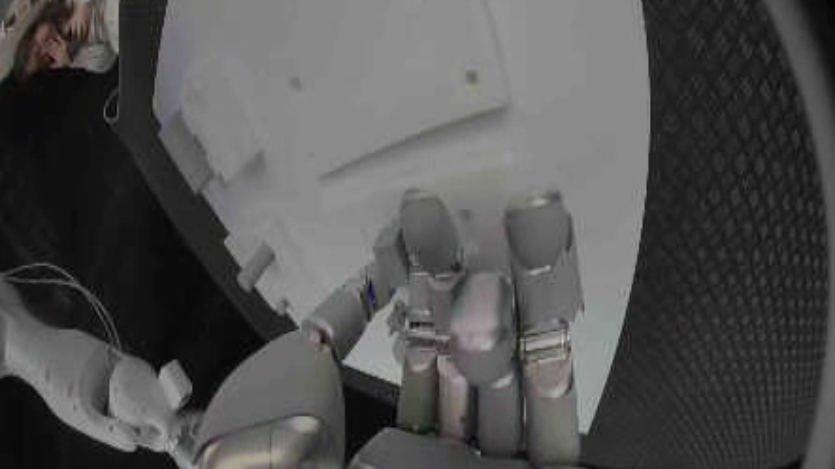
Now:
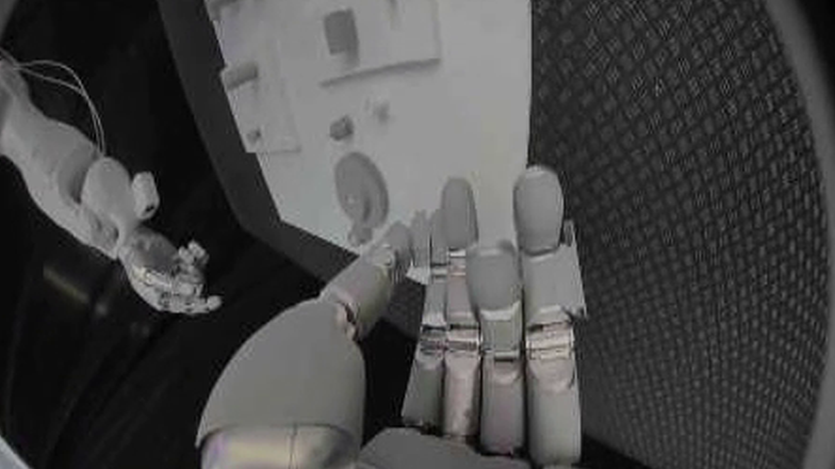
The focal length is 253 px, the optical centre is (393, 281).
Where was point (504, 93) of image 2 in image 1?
[599, 293]
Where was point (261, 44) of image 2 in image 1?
[268, 226]
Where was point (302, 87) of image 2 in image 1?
[335, 270]
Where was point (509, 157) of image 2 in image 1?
[599, 337]
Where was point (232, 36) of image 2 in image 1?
[226, 205]
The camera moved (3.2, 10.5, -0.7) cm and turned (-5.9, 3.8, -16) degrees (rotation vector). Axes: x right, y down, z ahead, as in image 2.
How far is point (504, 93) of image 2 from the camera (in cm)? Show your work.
Match in image 1: (599, 293)
Lens distortion: too large to triangulate
Estimated depth ≈ 11.8 cm
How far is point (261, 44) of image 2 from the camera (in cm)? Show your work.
Match in image 1: (268, 226)
Lens distortion: too large to triangulate
Estimated depth ≈ 19.1 cm
